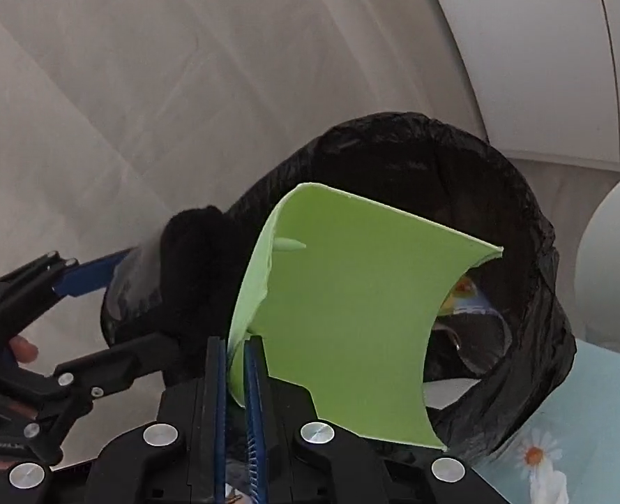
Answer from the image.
Out of the curled green sheet at (349, 331) and pixel (332, 441), which is closer in?
Answer: Pixel (332, 441).
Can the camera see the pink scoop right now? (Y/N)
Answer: N.
